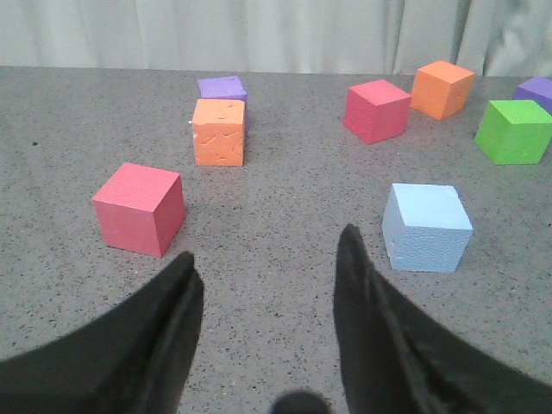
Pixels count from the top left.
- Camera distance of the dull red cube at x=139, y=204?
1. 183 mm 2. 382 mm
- 2. 382 mm
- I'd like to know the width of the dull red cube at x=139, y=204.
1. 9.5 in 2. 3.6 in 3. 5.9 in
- 2. 3.6 in
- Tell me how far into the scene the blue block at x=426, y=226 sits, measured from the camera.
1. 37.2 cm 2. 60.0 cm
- 1. 37.2 cm
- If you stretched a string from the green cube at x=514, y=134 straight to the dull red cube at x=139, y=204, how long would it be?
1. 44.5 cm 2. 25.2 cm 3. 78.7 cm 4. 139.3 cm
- 1. 44.5 cm
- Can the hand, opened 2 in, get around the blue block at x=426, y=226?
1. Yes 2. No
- 2. No
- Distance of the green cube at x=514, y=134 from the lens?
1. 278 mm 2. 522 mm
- 2. 522 mm
